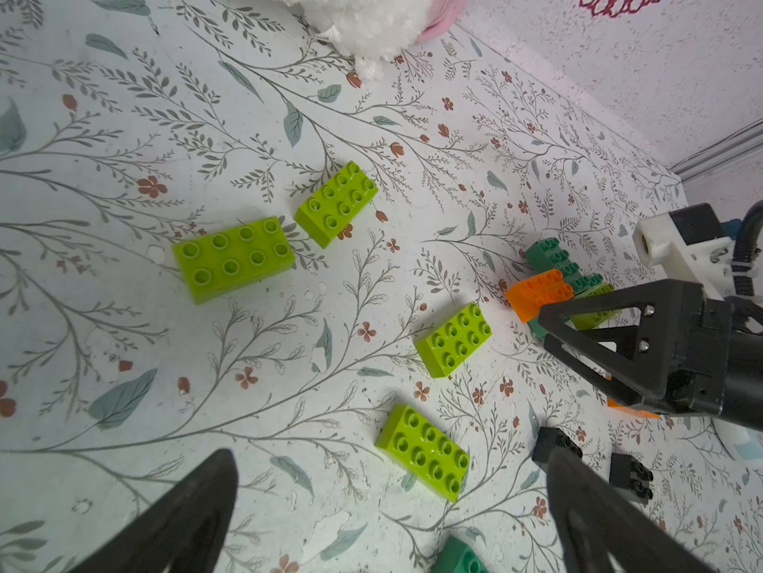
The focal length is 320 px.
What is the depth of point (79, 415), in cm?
15.9
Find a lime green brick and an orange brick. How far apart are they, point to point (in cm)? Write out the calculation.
Lime green brick: pixel (413, 444), depth ~ 21.7 cm
Orange brick: pixel (544, 289), depth ~ 29.5 cm
Gap across the image ~ 15.8 cm
Depth gap = 29.5 - 21.7 = 7.8 cm
Straight-line distance = sqrt(gap across the image**2 + depth gap**2) = sqrt(15.8**2 + 7.8**2) = 17.6 cm
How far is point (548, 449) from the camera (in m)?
0.28
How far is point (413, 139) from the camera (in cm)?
32.2
